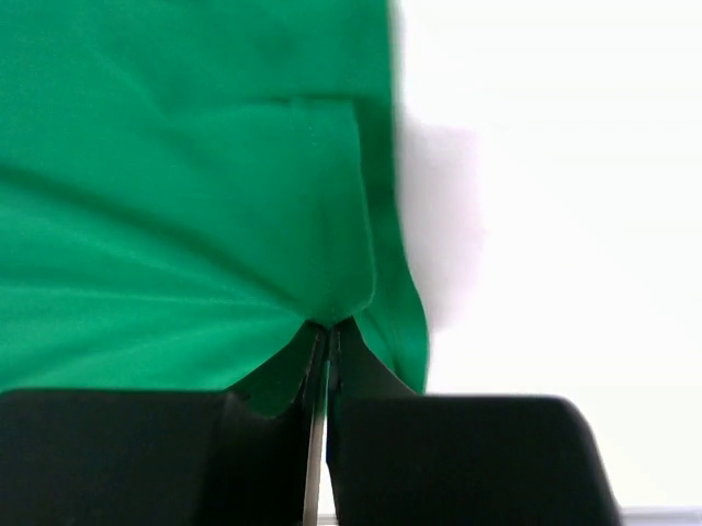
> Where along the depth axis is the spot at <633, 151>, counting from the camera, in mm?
178
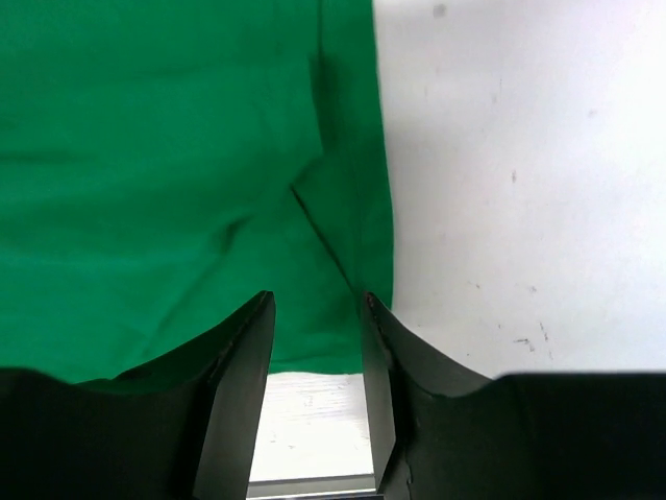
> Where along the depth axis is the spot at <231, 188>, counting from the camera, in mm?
177
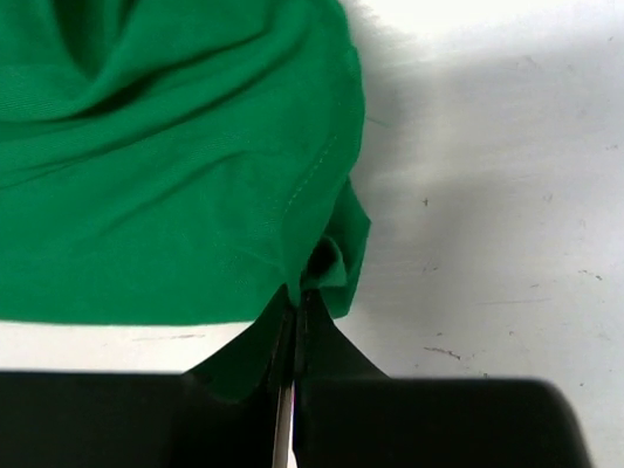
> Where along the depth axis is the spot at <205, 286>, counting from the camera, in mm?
192
